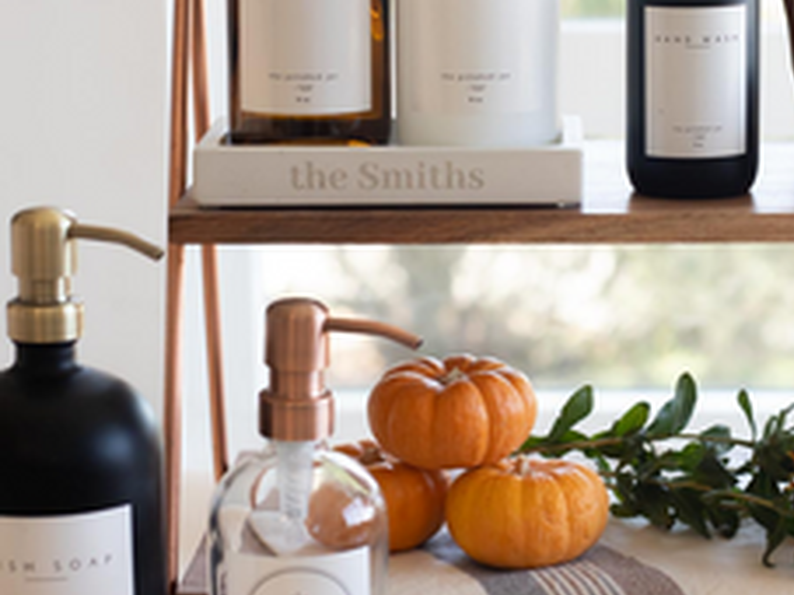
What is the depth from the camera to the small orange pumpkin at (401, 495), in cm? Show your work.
Opposite edges: (365, 439), (422, 547)
Real size parallel to the image plane ≈ 6.8 cm
Apparent size = √((422 - 365)² + (547 - 439)²) = 122 px
Focal length ≈ 1850 px
Depth = focal length · real size / apparent size = 1850 · 6.8 / 122 = 103.1 cm
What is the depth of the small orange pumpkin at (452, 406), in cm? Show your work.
Opposite edges: (367, 412), (536, 412)
Real size parallel to the image plane ≈ 9.4 cm
Apparent size = 536 - 367 = 169 px
Depth = focal length · real size / apparent size = 1850 · 9.4 / 169 = 102.9 cm
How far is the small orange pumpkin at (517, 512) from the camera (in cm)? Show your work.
Opposite edges: (445, 512), (609, 512)
Real size parallel to the image plane ≈ 8.9 cm
Apparent size = 609 - 445 = 164 px
Depth = focal length · real size / apparent size = 1850 · 8.9 / 164 = 100.4 cm
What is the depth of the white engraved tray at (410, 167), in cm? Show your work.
Opposite edges: (192, 165), (583, 165)
Real size parallel to the image plane ≈ 20.0 cm
Apparent size = 583 - 192 = 391 px
Depth = focal length · real size / apparent size = 1850 · 20.0 / 391 = 94.6 cm
